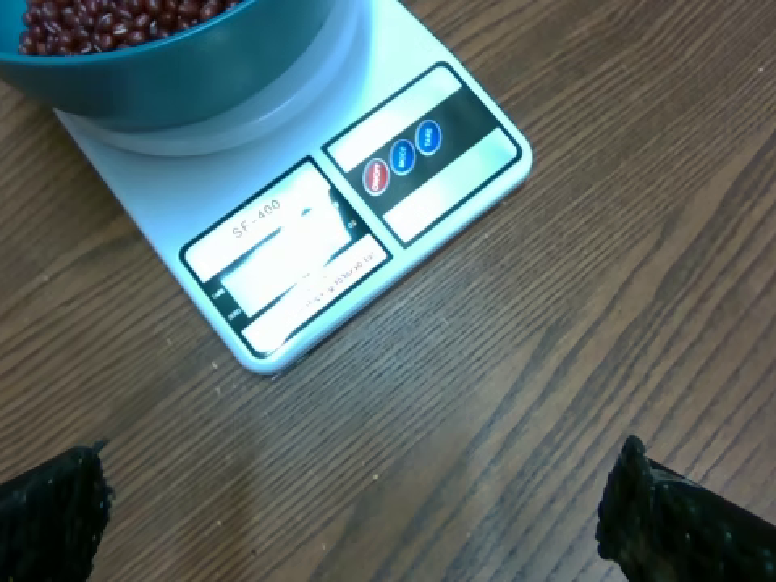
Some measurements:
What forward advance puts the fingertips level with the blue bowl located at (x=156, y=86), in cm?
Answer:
10.1
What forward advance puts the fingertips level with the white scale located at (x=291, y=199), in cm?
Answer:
13.9
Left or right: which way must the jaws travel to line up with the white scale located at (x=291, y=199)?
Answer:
left
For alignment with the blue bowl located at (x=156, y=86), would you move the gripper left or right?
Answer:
left
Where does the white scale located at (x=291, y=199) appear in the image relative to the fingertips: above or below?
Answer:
above
